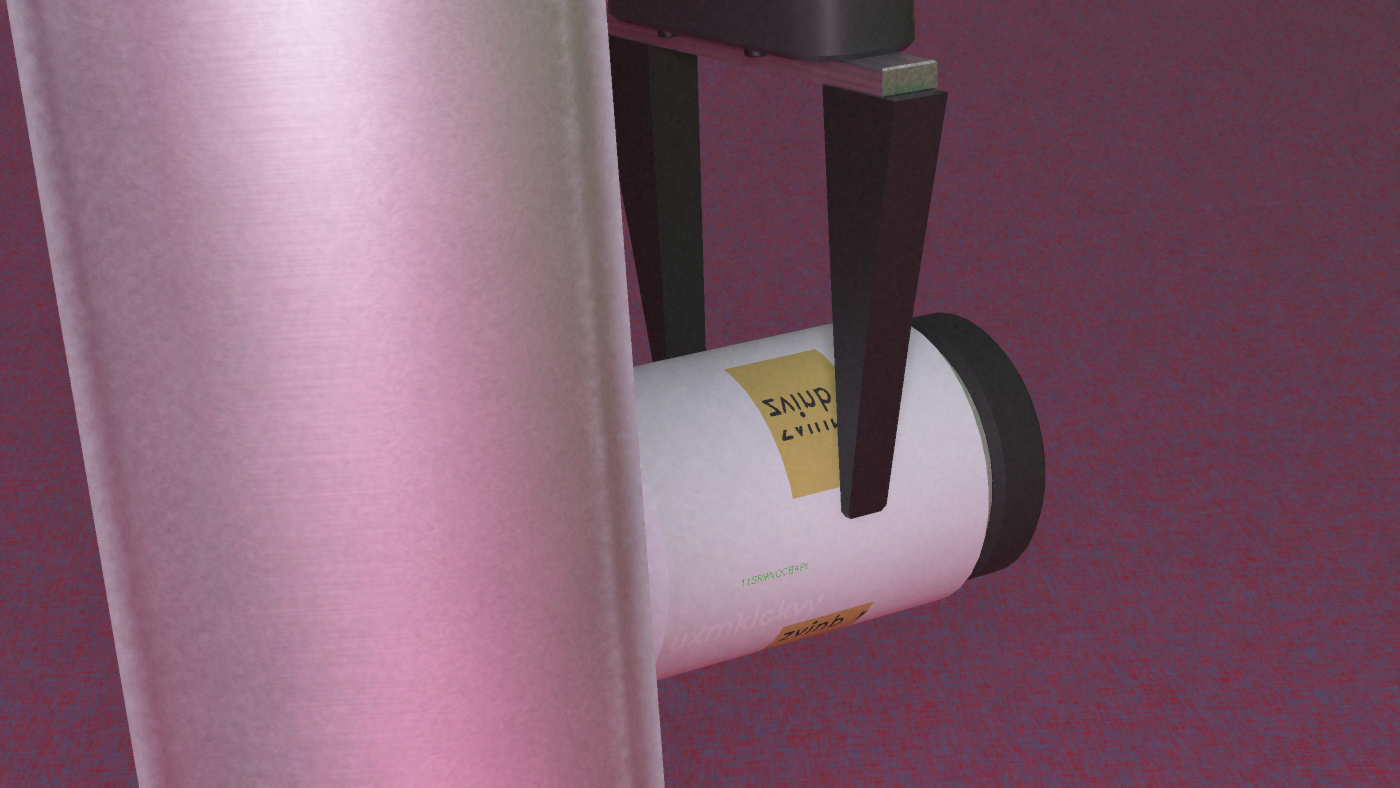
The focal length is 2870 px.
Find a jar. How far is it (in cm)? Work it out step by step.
Pixel: (778, 498)
Edge pixels: (799, 330), (863, 621)
Apparent size = sqrt((863 - 799)**2 + (621 - 330)**2) = 298 px
Physical size ~ 6.6 cm
Distance from the camera = focal length * physical size / apparent size = 2870 * 6.6 / 298 = 63.6 cm
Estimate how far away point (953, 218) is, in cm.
229.7
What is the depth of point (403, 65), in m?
0.247
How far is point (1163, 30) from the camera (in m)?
3.124
